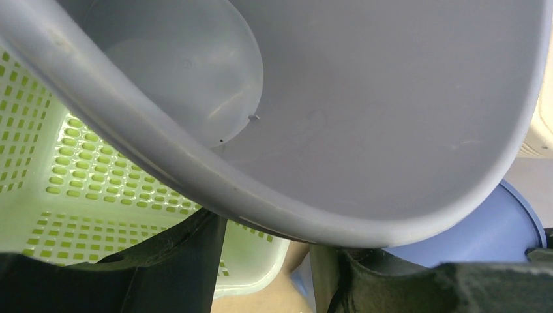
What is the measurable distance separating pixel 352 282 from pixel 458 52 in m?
0.163

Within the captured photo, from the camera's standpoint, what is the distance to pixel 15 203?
24.3 centimetres

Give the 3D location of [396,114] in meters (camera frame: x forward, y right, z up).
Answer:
(0.165, 0.069, 0.027)

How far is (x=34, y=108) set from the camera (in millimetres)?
230

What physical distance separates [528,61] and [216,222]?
0.181 meters

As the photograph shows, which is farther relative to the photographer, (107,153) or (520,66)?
(107,153)

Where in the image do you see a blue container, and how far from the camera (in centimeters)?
(483, 228), 35.2 centimeters

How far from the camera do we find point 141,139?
6.1 centimetres

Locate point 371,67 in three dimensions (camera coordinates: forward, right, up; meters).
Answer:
(0.183, 0.060, 0.060)

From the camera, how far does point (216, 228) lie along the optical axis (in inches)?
4.82

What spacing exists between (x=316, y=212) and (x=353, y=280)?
0.024 metres

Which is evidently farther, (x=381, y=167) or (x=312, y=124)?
(x=312, y=124)

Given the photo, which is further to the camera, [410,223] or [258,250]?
[258,250]

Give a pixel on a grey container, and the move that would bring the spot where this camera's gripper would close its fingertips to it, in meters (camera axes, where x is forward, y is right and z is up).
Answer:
(365, 130), offset (0.017, 0.058, 0.041)

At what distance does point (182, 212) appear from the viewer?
331 mm

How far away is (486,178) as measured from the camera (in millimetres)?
125

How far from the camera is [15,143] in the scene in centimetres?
22.0

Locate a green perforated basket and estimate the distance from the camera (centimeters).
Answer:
(66,177), 27.3 centimeters

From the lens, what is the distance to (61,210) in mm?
272

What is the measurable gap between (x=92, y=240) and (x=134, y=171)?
7.8 centimetres
